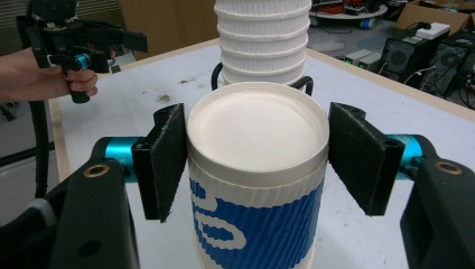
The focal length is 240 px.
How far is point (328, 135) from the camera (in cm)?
9.0
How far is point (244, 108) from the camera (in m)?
0.100
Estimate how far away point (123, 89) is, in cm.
48.6
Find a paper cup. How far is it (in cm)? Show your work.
Location: (258, 123)
Edge pixels: (191, 175), (323, 175)
Apparent size = 323 − 191 = 132 px
True size ≈ 5.0 cm
Distance from the camera = focal length × true size ÷ apparent size = 240 × 5.0 ÷ 132 = 9.1 cm
